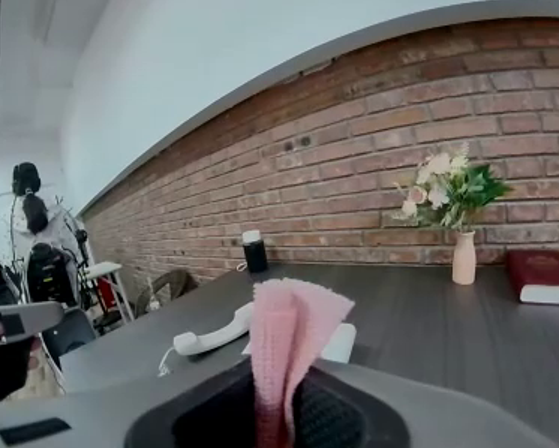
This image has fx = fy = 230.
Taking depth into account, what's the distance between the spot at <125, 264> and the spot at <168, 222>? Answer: Around 136.1 cm
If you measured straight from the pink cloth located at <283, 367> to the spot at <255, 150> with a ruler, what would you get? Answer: Around 89.3 cm
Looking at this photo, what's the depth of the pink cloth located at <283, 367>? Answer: Around 8.1 cm
